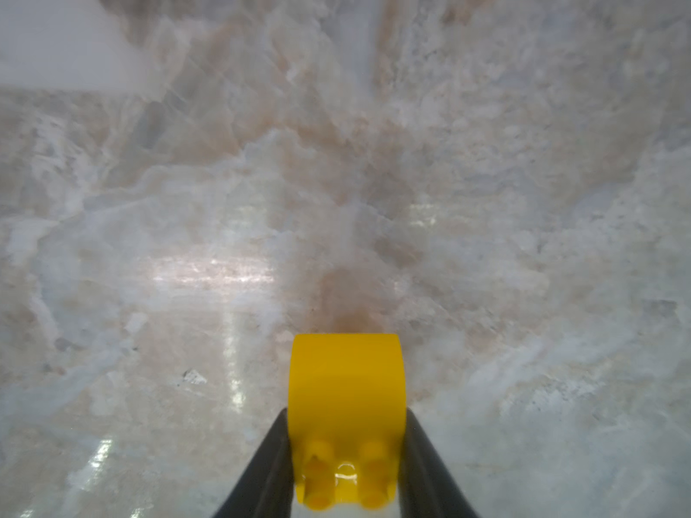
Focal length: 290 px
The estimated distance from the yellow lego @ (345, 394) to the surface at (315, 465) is 18 millimetres.
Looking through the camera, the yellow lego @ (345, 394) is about 79 millimetres away.
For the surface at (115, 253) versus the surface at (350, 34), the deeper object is the surface at (115, 253).
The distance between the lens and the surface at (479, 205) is 89 millimetres.
